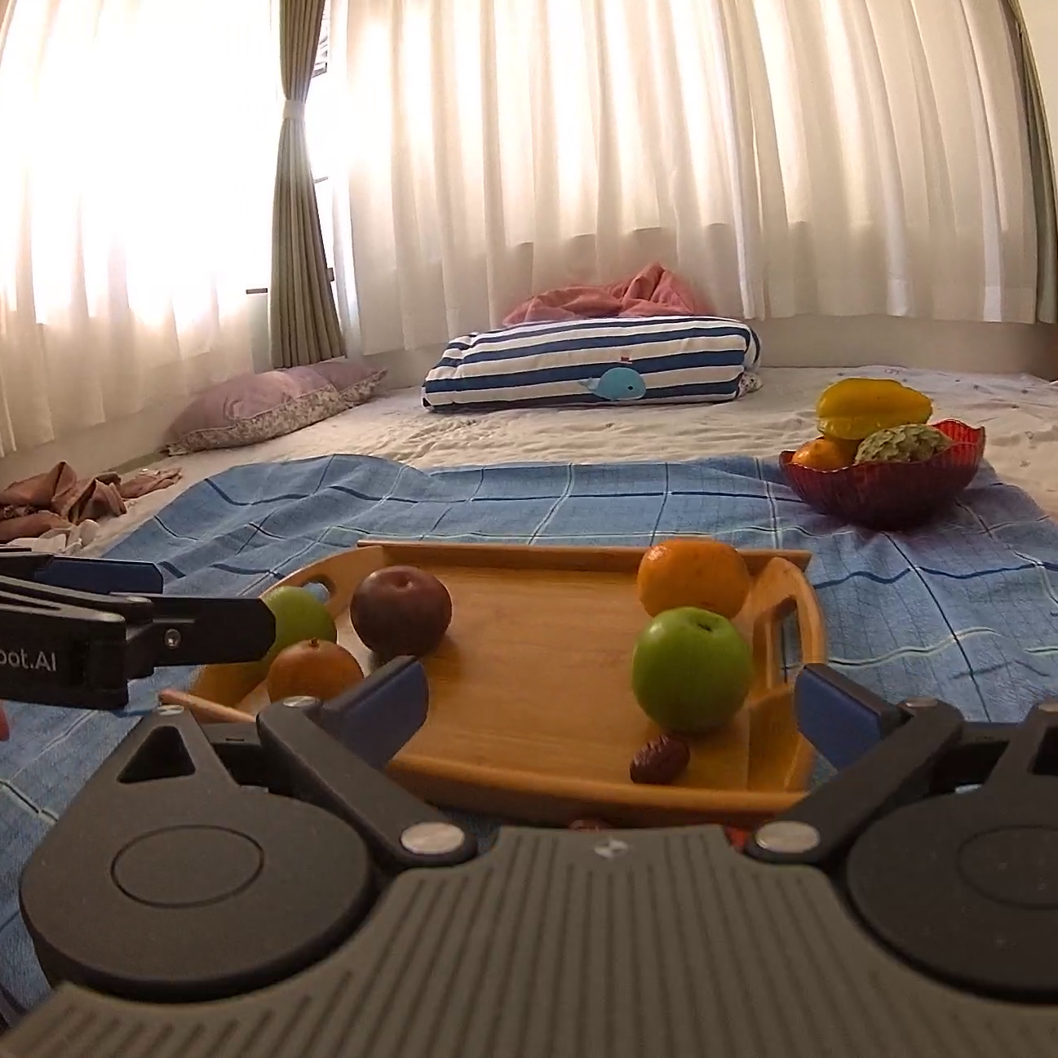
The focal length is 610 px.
From what you can see, is the green fruit located at column 690, row 673 too wide to fit between fingers opened to 3 cm? Answer: yes
quick one: does the blue checked cloth located at column 984, row 610 move right or left to get to the orange located at column 681, row 573? Answer: left
To reach the blue checked cloth located at column 984, row 610, which way would the green fruit located at column 690, row 673 need to slide across the image, right or left? Answer: right
with the striped pillow located at column 586, row 360 as reference, is the orange located at column 681, row 573 up or down in the image Answer: down
Toward which side of the frame must the striped pillow located at column 586, row 360 be moved to get to the blue checked cloth located at column 984, row 610? Say left or right. Answer: right
i need to know: does the blue checked cloth located at column 984, row 610 go farther from the camera or closer to the camera when it's moved to the striped pillow located at column 586, row 360? Answer: farther
If someone dragged the striped pillow located at column 586, row 360 to the green fruit located at column 690, row 673, would that drag bring the object closer to the camera or farther from it? Answer: closer
Seen from the camera, does the striped pillow located at column 586, row 360 appear farther or closer than the orange located at column 681, row 573? Answer: farther
